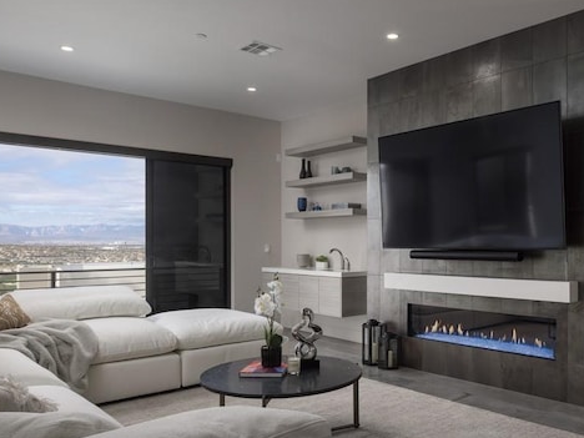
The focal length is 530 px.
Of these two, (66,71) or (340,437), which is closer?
(340,437)

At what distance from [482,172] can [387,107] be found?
1383 millimetres

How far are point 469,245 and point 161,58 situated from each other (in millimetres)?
3146

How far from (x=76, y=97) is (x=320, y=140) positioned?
9.25ft

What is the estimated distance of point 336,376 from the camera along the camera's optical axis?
3.13 meters

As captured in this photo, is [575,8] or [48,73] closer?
[575,8]

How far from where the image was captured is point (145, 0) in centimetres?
362

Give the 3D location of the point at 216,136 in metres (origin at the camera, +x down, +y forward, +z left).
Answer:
(-1.05, 6.82, 0.95)

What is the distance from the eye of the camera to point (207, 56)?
476cm

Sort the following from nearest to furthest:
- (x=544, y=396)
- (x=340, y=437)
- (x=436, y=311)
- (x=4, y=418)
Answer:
(x=4, y=418) < (x=340, y=437) < (x=544, y=396) < (x=436, y=311)

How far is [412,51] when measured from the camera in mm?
4527

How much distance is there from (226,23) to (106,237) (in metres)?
3.71

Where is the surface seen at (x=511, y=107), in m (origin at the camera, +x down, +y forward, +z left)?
(-0.88, 4.09, -1.74)

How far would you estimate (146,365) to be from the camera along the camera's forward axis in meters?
4.05

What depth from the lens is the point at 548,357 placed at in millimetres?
3875

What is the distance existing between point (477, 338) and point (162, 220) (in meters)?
3.84

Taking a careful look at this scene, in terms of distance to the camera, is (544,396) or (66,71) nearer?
(544,396)

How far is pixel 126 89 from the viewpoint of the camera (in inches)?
232

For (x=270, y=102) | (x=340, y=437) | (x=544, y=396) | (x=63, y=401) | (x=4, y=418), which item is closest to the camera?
(x=4, y=418)

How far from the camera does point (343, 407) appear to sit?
3718 mm

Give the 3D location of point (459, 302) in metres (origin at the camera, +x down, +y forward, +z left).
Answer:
(0.72, 4.47, -1.44)

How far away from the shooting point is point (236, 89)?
582cm

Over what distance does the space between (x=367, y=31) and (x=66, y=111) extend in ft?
11.0
